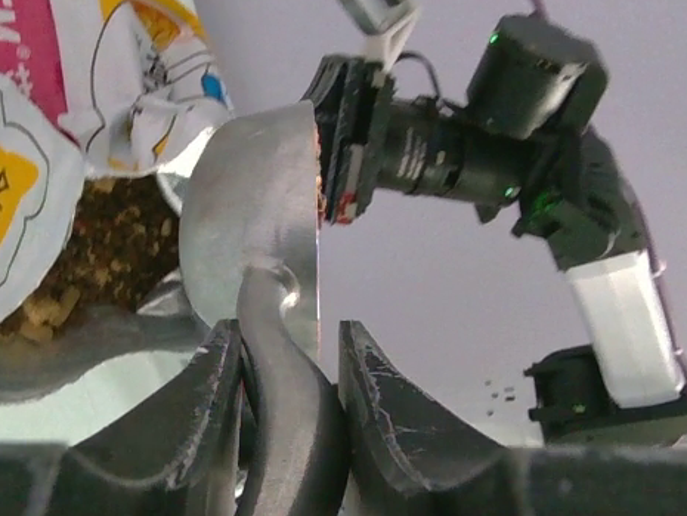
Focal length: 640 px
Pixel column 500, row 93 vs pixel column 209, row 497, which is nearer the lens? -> Pixel column 209, row 497.
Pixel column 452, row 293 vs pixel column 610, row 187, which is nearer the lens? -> Pixel column 610, row 187.
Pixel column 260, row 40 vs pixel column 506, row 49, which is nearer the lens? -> Pixel column 506, row 49.
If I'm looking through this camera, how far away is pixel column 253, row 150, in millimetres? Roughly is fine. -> ~175 millimeters.
